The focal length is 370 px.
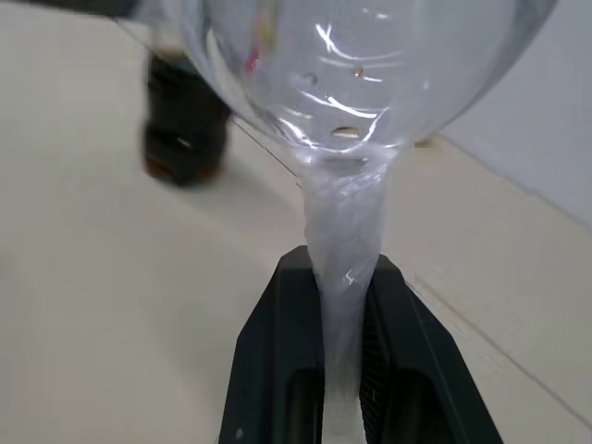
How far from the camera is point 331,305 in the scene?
69 mm

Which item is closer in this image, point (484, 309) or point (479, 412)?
point (479, 412)

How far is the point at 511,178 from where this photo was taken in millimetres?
519

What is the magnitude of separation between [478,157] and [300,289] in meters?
0.560

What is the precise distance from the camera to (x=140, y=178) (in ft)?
0.904

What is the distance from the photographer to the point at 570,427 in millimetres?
211

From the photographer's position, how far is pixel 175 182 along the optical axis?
0.278 meters

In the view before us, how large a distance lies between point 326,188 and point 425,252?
26.3cm

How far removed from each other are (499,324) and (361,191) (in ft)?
0.829

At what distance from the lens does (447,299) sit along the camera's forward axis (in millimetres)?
271

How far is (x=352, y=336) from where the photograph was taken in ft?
0.228

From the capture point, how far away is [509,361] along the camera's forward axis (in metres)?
0.238

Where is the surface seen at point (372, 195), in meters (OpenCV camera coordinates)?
(0.017, -0.005, 0.074)

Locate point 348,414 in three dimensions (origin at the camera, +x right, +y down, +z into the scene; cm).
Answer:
(1.1, 3.7, 6.9)

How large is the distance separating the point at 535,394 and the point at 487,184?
330mm

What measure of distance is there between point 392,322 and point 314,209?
0.026 metres

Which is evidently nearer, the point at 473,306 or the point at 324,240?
the point at 324,240

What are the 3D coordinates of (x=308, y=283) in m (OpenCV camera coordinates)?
(0.003, 0.012, 0.068)

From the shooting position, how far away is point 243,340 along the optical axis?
2.43 inches

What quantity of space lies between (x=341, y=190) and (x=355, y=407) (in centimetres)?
4.3

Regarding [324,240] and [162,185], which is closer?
[324,240]
